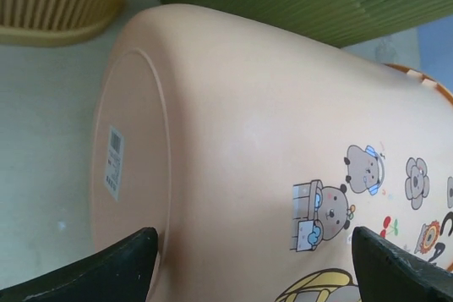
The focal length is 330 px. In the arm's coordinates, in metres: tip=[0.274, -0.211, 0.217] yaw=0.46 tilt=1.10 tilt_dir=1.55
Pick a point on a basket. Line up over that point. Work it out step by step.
Basket: at (47, 8)
Going straight down, the gripper lands at: (256, 234)
Gap right in the image: about -0.064 m
Gap up in the image: about 0.147 m
Image right, in the arm's axes = (cos(yaw), sin(yaw)) = (cos(0.46), sin(0.46)) = (0.896, 0.444)
Image up, in the arm's axes = (-sin(yaw), cos(yaw)) = (-0.444, 0.896)
Move = gap right * image right + gap up * image up = -0.064 * (0.896, 0.444) + 0.147 * (-0.444, 0.896) = (-0.123, 0.103) m
New position = tip + move = (0.274, -0.211) + (-0.123, 0.103) = (0.151, -0.108) m
Length of the move = sqrt((-0.123)^2 + 0.103^2) = 0.160 m
Already lined up (within 0.02 m)? 0.160 >= 0.02, so no
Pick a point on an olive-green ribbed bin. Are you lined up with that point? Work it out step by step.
Olive-green ribbed bin: at (341, 10)
Going straight down, the gripper lands at: (256, 234)
Gap right in the image: about 0.087 m
Gap up in the image: about 0.148 m
Image right, in the arm's axes = (cos(yaw), sin(yaw)) = (cos(0.46), sin(0.46)) = (0.896, 0.444)
Image up, in the arm's axes = (-sin(yaw), cos(yaw)) = (-0.444, 0.896)
Move = gap right * image right + gap up * image up = 0.087 * (0.896, 0.444) + 0.148 * (-0.444, 0.896) = (0.012, 0.171) m
New position = tip + move = (0.274, -0.211) + (0.012, 0.171) = (0.286, -0.040) m
Length of the move = sqrt(0.012^2 + 0.171^2) = 0.171 m
Lined up (within 0.02 m)? 0.171 >= 0.02, so no
